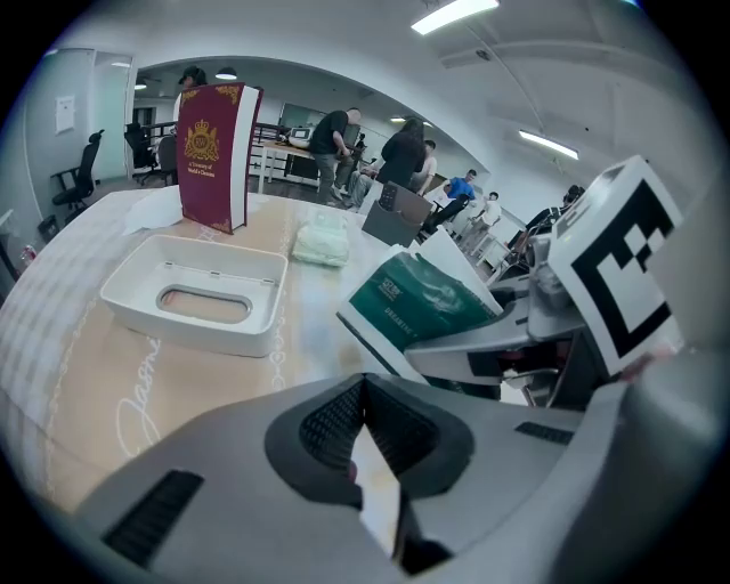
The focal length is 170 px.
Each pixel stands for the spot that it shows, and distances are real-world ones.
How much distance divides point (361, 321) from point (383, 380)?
0.066 metres

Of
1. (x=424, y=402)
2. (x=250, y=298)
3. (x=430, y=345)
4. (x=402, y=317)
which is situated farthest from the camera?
(x=250, y=298)

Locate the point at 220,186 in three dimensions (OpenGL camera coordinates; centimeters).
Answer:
(-25.4, 18.6, -22.1)

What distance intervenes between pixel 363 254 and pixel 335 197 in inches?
92.16

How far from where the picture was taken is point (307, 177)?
2.805 m

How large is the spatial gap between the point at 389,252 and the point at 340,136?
2183 mm

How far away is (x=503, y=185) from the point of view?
3.306 meters

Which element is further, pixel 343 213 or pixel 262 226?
pixel 343 213

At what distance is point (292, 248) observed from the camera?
33.2 centimetres

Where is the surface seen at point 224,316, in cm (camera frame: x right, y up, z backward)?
(-17.8, -3.1, -18.1)

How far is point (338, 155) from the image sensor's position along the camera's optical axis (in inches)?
69.50

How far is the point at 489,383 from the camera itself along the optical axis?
0.086m

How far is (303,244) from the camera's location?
11.28 inches

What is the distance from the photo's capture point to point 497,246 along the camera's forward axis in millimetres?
3532

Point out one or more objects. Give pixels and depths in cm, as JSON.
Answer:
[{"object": "pack", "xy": [429, 302], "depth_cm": 12.8}]

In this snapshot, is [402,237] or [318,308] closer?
[318,308]

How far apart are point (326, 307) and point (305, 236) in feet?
0.433

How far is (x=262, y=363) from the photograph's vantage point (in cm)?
17.0
